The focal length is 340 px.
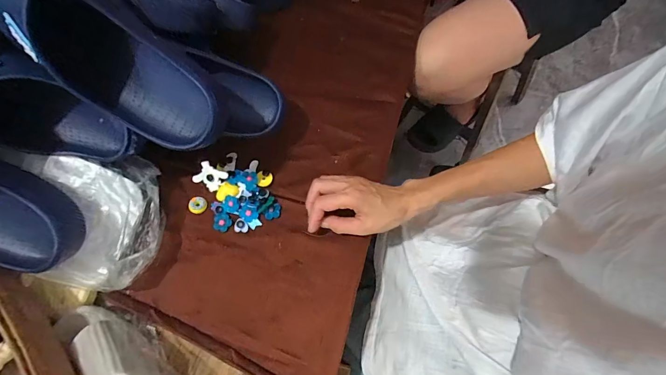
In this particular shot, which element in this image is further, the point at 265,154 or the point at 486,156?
the point at 265,154

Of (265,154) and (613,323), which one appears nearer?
(613,323)

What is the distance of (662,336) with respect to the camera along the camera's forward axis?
19.7 cm

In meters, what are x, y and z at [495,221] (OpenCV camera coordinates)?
(0.229, 0.048, 0.483)

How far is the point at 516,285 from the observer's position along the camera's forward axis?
1.324ft

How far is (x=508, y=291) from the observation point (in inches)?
15.95

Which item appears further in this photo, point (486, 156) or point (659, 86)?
point (486, 156)

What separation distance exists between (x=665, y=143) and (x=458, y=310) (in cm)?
27.5

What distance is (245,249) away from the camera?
0.468 metres

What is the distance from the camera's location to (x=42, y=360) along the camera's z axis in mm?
333

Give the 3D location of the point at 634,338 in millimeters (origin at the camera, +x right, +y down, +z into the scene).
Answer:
(188, 95, 215)

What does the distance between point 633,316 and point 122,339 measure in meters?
0.470

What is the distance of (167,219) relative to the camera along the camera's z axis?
489 millimetres

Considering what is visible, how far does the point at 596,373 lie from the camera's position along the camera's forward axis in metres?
0.230

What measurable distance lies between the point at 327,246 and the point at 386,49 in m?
0.346

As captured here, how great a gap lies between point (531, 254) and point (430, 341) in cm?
17.4

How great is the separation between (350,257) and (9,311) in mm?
367

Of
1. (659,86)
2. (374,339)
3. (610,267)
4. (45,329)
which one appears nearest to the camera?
(610,267)

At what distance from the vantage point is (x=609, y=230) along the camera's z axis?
25.2 cm

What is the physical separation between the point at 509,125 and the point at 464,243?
0.942 meters

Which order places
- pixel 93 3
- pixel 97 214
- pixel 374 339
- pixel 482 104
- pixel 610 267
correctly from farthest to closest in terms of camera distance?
pixel 482 104
pixel 374 339
pixel 97 214
pixel 93 3
pixel 610 267

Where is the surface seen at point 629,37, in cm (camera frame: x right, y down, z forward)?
(116.1, -58.6, 134.3)

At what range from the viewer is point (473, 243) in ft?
1.547
